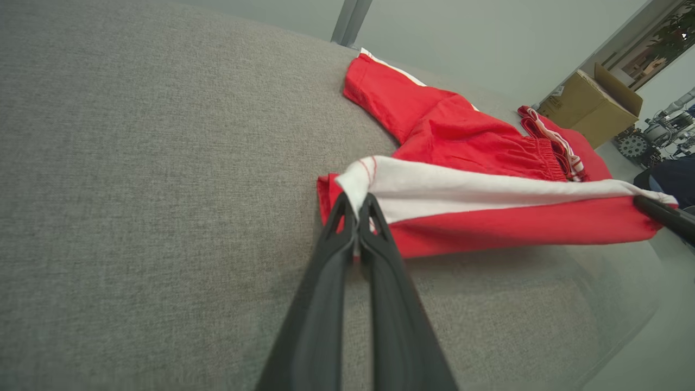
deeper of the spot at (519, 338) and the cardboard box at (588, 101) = The cardboard box at (588, 101).
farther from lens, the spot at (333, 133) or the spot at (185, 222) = The spot at (333, 133).
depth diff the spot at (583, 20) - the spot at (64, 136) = 58.1 cm.
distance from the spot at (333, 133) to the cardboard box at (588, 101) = 111.1 cm.
